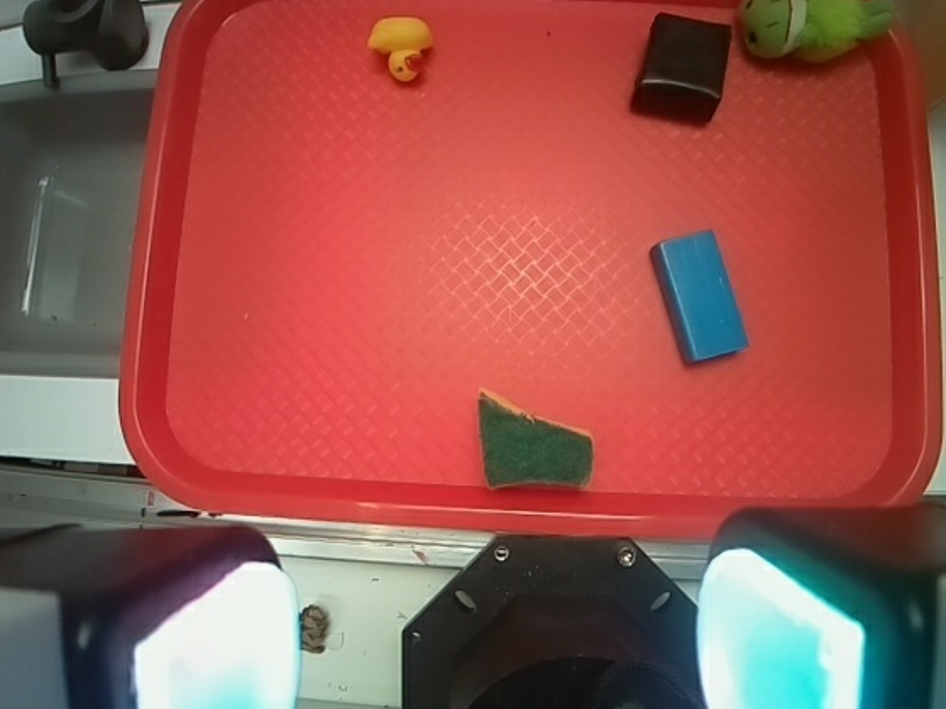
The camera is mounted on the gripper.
Question: gripper aperture needed for the black block located at column 679, row 68?
Answer: Approx. 43 mm

Question: In three-dimensional space, how far apart are the faucet located at column 65, row 7 and the black block located at column 679, row 68?
Answer: Approx. 340 mm

